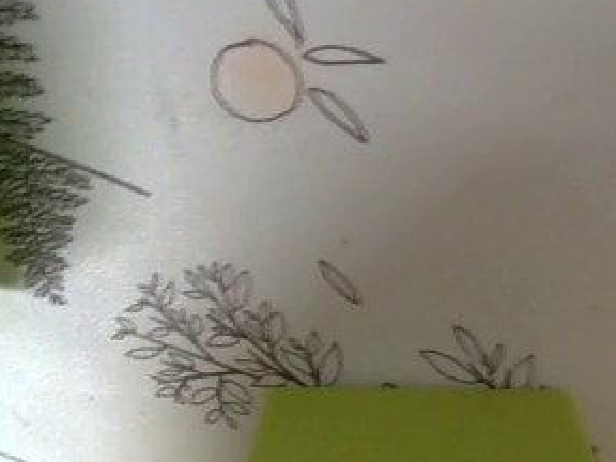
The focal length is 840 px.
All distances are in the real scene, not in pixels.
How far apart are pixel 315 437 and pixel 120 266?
0.089 ft

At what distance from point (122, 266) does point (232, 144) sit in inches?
0.70

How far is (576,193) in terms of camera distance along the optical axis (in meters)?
0.079

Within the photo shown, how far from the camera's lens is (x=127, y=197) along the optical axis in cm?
8.7

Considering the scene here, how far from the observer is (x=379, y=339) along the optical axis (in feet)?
0.284

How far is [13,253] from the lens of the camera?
91 millimetres

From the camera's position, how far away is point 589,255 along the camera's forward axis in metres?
0.080

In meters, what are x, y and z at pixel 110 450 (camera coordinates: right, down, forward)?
(-0.022, 0.025, 0.096)

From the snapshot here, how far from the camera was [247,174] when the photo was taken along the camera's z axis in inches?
3.30

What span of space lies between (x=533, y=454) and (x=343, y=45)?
1.65 inches

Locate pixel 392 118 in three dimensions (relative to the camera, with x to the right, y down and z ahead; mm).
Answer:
(8, -11, 80)

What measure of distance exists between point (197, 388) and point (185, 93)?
0.032 m

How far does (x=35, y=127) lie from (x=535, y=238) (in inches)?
1.99

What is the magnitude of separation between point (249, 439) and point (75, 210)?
0.100 ft

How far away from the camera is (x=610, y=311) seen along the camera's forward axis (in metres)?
0.081

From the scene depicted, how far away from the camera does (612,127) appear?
0.076 meters

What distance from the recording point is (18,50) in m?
0.084

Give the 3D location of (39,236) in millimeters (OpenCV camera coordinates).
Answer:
(-27, 1, 90)
